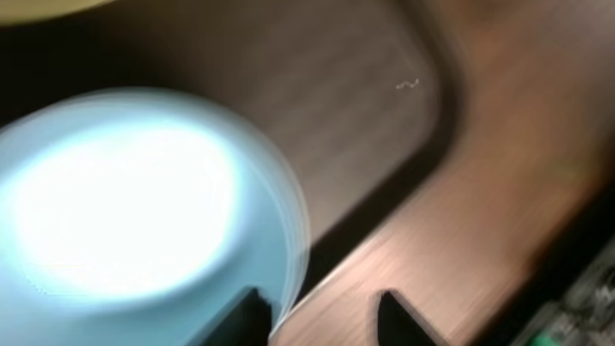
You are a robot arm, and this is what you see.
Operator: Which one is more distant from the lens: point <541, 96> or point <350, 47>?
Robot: Point <541, 96>
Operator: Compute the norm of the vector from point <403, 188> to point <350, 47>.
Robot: Approx. 8.2 centimetres
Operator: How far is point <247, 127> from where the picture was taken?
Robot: Approx. 18.4 centimetres
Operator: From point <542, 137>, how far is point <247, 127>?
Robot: Approx. 18.7 centimetres
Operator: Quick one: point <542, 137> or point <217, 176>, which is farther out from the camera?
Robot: Point <542, 137>
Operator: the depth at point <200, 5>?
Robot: Approx. 16.8 centimetres
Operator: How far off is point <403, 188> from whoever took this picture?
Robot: Approx. 21.6 centimetres
